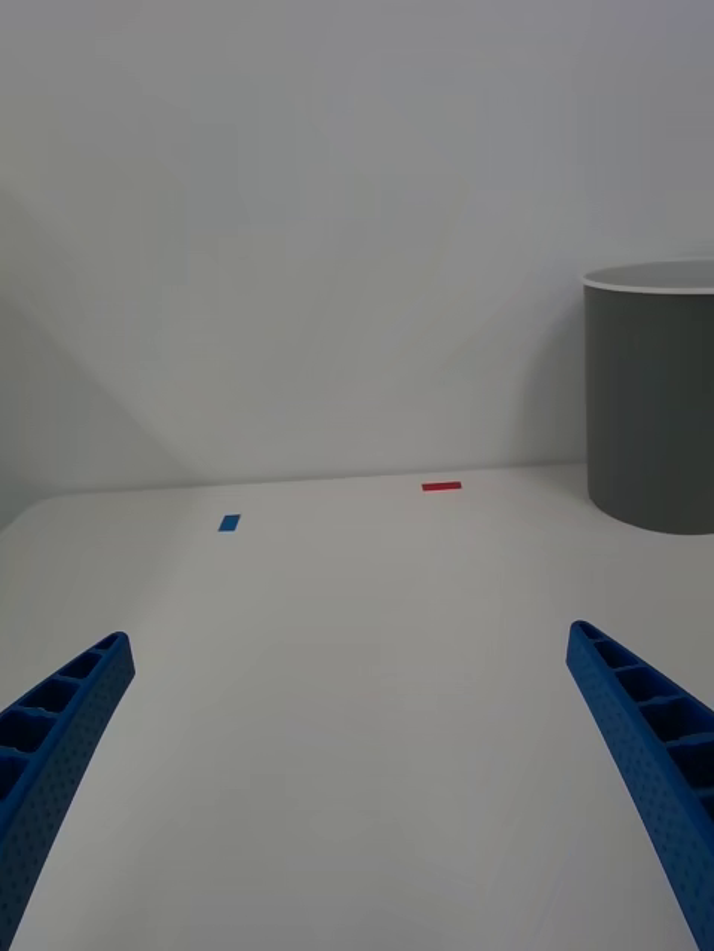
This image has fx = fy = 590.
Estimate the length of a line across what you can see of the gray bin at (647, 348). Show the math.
Physical size ≈ 27.6 cm
Edges: (648, 265), (648, 528)
Size in pixels = 528 - 265 = 263 px
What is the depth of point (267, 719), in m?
0.394
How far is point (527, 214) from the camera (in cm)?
59.7
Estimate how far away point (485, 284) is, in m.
0.629
